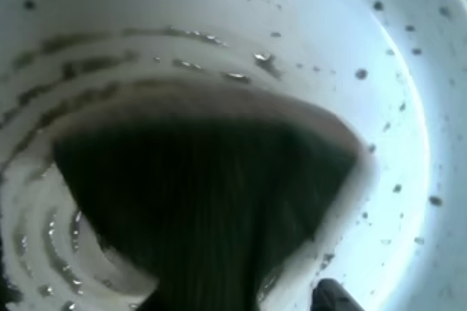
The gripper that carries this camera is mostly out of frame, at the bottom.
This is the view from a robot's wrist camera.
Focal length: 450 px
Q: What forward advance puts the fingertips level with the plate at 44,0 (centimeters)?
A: 3.0
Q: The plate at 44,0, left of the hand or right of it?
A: left
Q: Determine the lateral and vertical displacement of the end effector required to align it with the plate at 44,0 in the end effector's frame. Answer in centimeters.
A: 4.4 left, then 5.7 up
